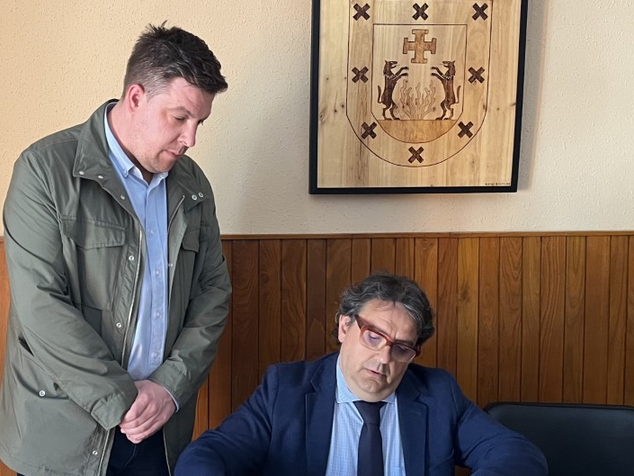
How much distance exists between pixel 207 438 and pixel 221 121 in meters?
1.15

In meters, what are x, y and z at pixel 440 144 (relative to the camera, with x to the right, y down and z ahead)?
(0.37, -0.29, 2.78)

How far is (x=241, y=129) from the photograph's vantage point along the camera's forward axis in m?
2.72

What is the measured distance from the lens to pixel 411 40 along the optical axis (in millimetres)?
2724

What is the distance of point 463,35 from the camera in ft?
8.99

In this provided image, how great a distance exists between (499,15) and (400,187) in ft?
1.92

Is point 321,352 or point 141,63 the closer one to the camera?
point 141,63

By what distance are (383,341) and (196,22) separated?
127 centimetres

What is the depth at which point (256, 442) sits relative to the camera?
1933 millimetres

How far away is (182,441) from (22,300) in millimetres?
557

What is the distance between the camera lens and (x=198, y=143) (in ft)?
8.85

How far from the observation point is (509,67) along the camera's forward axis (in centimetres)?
277

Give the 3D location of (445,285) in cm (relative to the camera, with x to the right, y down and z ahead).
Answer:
(40, 15, 284)

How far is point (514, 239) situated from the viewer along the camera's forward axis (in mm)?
2847

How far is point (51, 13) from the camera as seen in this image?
2586 millimetres

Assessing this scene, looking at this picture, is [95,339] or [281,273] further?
[281,273]

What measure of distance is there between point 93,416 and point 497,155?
148cm

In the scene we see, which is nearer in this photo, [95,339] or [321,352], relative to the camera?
[95,339]

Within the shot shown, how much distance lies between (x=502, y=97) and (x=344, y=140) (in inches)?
19.6

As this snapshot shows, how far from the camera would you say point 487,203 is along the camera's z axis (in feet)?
9.35

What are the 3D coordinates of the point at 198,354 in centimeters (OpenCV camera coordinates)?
(-29, 29, 217)
